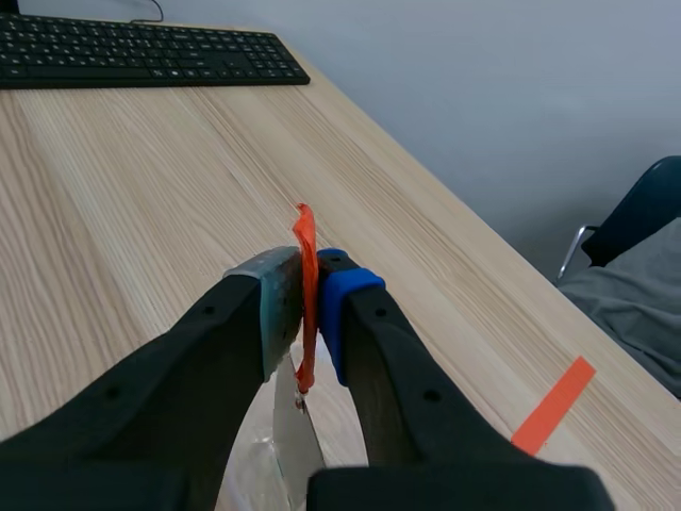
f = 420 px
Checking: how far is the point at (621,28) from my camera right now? 63.9 centimetres
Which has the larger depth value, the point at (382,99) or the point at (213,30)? The point at (382,99)
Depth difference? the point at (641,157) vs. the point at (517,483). 74.5 centimetres
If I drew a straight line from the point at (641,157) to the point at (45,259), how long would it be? 94.2 centimetres
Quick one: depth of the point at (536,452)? 31.5 centimetres
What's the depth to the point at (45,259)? 28.2 centimetres
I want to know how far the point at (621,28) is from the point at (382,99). 38.6 centimetres
